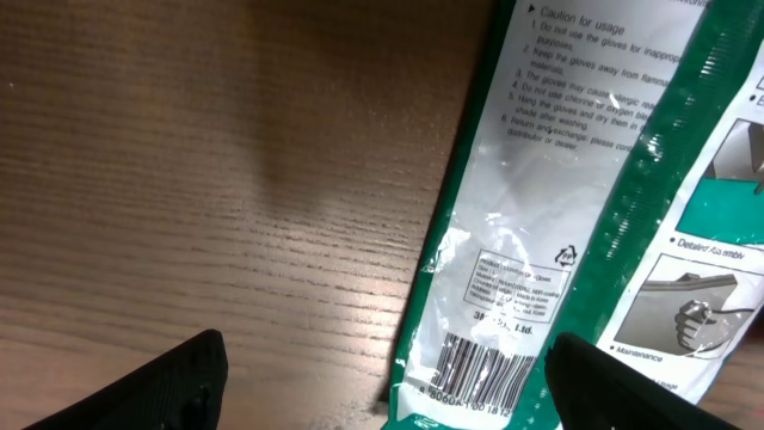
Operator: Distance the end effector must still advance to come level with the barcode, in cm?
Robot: About 4 centimeters, forward only.
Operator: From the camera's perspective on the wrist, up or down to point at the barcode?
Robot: Down, in the camera frame.
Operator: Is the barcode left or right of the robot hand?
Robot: Right!
